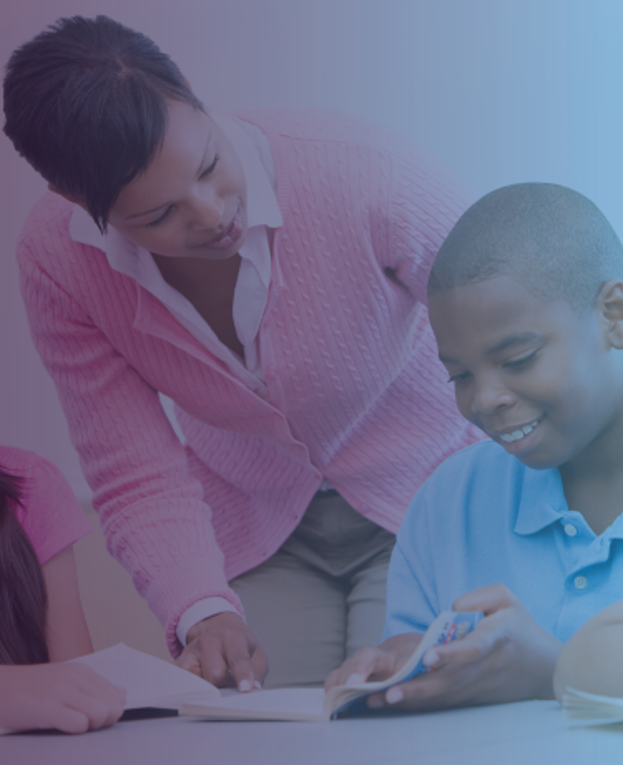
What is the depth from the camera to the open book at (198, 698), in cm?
131.9
